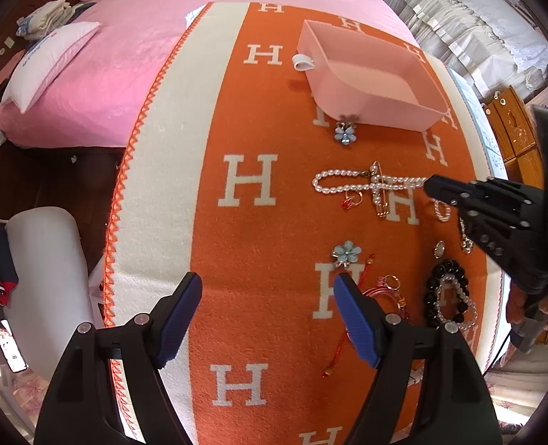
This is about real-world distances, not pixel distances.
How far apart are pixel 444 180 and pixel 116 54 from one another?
71.6cm

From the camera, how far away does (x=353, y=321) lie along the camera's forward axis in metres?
0.088

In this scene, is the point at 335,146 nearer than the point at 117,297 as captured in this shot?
No

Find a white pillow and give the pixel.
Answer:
(50, 65)

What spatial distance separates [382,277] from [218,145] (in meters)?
0.183

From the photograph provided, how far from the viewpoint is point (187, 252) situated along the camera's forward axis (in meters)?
0.157

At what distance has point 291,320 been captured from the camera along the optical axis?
0.516ft

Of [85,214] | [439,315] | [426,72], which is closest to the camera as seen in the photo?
[439,315]

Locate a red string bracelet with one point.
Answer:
(381,293)

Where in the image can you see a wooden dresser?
(517,133)

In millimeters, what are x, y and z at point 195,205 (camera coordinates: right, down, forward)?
(-61, -13, 165)

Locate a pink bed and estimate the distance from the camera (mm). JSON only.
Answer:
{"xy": [124, 61], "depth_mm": 333}

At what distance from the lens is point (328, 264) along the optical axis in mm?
170

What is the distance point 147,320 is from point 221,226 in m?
0.102

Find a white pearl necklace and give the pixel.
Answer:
[349, 181]

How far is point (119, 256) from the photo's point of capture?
0.479 ft

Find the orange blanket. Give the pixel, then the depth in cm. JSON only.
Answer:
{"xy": [274, 218], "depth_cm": 17.1}

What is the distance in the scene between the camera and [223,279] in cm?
15.7

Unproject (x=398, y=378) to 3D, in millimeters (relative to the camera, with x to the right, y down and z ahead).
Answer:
(38, 48, 46)

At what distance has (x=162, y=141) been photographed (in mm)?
170

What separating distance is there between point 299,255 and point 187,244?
0.086 metres

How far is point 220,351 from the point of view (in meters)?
0.145

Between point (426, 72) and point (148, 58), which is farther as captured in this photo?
point (148, 58)
